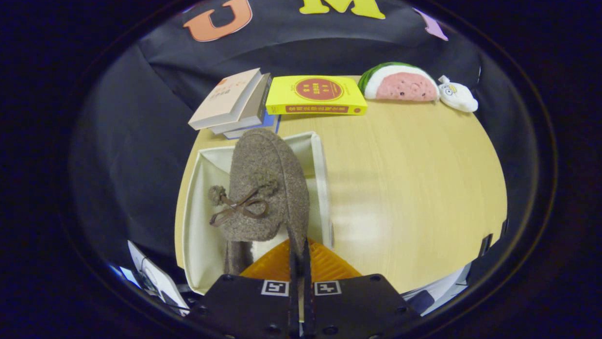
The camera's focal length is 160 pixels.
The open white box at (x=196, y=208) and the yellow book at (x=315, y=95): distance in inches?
Measured in 3D, the distance from the open white box at (x=196, y=208) to the yellow book at (x=315, y=95) is 15.4 in.

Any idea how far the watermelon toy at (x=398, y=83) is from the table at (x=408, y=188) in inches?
The straight-line distance between the watermelon toy at (x=398, y=83) and the table at (x=408, y=188) is 13.6 in.

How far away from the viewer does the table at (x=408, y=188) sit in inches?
Looking through the camera, the table at (x=408, y=188) is about 10.6 in away.

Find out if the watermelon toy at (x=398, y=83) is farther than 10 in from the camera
yes

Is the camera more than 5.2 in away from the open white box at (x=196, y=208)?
yes

